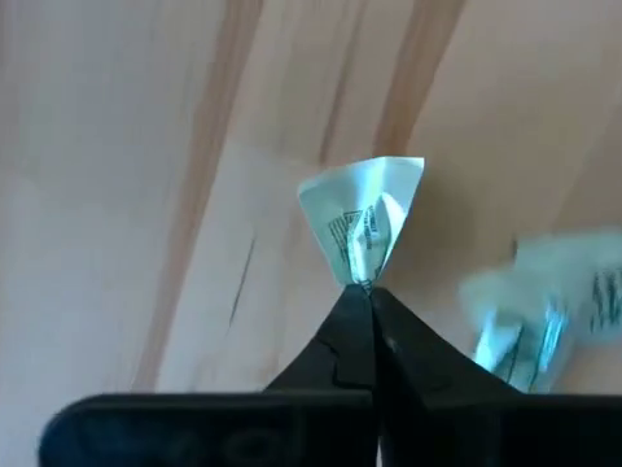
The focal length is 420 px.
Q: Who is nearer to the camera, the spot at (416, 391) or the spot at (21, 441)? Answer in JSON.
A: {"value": "spot at (416, 391)"}
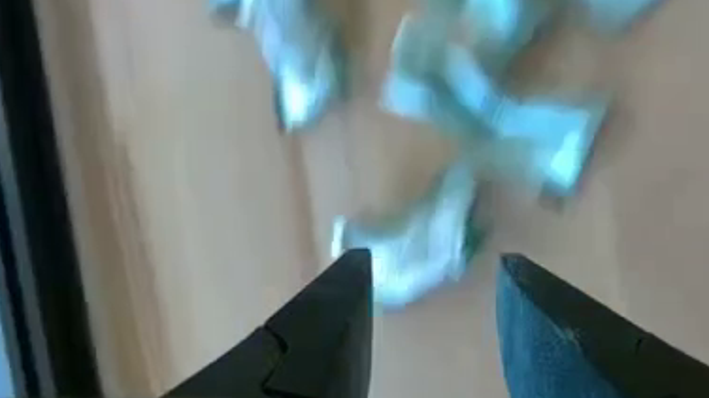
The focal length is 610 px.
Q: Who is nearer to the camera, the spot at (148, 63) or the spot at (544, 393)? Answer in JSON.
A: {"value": "spot at (544, 393)"}
